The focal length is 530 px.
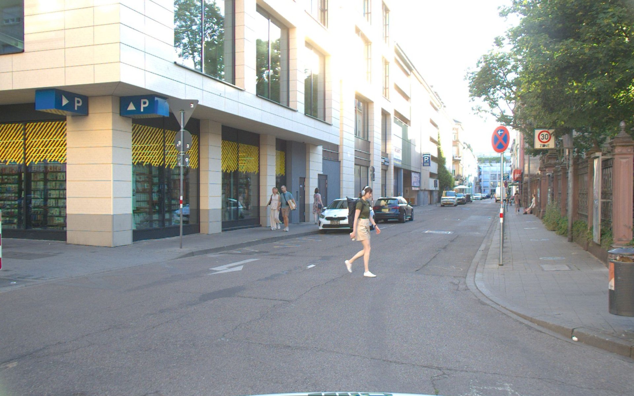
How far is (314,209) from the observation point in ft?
91.3

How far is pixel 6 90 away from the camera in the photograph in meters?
13.3

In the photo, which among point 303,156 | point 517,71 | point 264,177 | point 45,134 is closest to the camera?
point 517,71

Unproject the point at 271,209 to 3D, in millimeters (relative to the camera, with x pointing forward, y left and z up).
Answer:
(22125, 2117, -562)

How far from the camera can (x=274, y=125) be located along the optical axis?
2022cm

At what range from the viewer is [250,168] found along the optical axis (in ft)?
72.9

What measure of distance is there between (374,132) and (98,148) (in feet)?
95.8

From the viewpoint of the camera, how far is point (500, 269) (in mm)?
11585

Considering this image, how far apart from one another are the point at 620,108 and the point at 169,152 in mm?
13132

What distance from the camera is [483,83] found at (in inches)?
1589

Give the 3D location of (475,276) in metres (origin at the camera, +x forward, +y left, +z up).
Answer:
(11.15, -3.21, -1.63)

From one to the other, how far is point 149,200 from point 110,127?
2230 cm

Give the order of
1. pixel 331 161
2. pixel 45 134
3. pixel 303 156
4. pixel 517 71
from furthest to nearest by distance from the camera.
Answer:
pixel 331 161 → pixel 303 156 → pixel 45 134 → pixel 517 71

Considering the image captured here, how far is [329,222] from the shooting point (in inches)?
866

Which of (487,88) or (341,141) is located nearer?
(341,141)

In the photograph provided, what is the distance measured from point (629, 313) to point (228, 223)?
59.6 ft

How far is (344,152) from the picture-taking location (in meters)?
33.4

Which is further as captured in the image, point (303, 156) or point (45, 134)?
point (303, 156)

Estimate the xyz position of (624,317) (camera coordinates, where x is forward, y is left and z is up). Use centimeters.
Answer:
(599, -340, -132)

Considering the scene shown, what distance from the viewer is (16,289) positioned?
29.9 feet

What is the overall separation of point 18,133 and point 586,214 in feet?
55.6

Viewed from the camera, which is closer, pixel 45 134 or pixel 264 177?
pixel 45 134

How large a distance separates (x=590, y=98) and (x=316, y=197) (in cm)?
1545
